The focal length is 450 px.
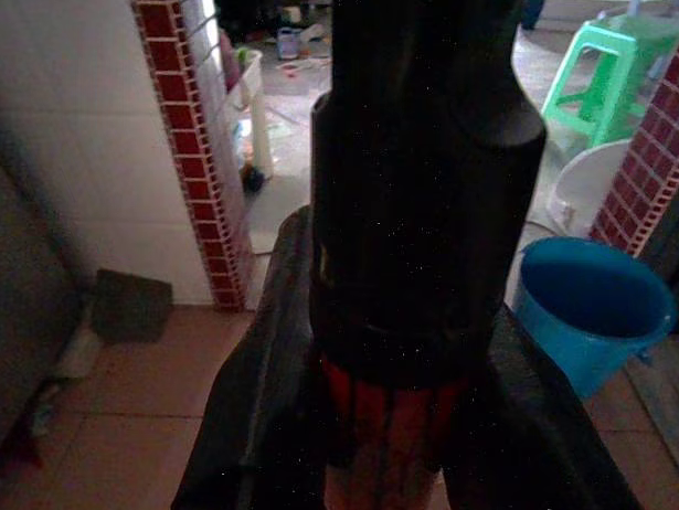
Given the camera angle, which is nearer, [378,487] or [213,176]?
[378,487]

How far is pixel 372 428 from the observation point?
0.064 metres

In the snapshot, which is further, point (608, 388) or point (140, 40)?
point (608, 388)

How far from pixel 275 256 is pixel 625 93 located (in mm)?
1709

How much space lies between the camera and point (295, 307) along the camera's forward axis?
67mm

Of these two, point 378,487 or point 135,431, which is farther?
point 135,431

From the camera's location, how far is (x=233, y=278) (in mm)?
1027

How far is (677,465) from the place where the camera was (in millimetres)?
822

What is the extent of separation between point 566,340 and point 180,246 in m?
0.787

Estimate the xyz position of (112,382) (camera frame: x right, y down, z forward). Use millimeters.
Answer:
(-473, 265, 949)

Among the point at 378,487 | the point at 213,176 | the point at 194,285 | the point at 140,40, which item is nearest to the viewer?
the point at 378,487

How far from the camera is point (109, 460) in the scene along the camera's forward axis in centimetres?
83.7

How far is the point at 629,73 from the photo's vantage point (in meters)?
1.392

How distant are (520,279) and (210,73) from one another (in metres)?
0.683

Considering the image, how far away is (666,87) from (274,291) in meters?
1.072

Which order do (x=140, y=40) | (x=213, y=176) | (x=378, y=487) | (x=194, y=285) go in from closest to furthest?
(x=378, y=487) < (x=140, y=40) < (x=213, y=176) < (x=194, y=285)

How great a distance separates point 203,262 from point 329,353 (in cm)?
99.0

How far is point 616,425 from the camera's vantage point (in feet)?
2.869

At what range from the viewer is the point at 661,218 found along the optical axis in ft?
2.929

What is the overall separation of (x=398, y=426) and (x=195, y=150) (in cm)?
83.4

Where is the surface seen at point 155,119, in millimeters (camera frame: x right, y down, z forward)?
(-325, -239, 802)

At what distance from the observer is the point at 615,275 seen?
889 millimetres

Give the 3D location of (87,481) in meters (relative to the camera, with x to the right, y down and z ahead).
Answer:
(-0.447, 0.403, 0.813)
